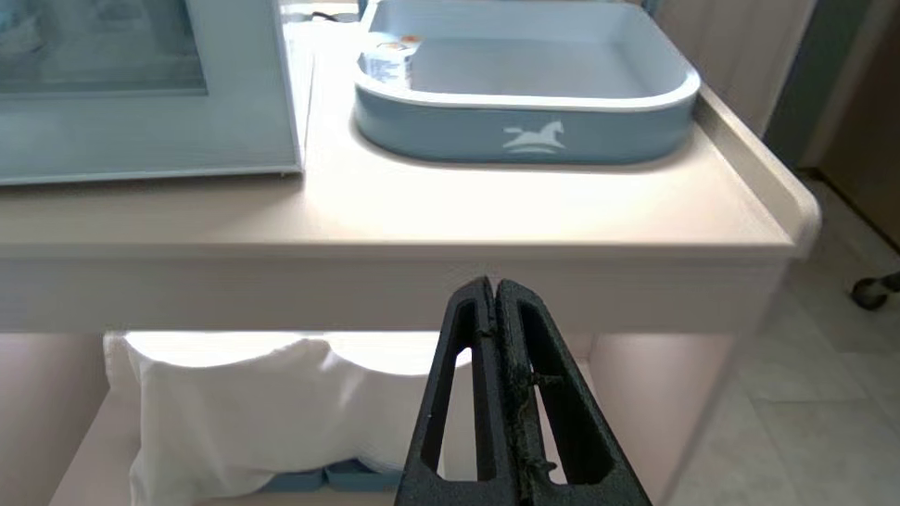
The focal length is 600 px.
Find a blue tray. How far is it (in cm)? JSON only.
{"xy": [530, 138], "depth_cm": 53.3}
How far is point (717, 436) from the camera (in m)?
1.420
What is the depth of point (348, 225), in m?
0.465
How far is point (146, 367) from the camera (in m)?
0.710
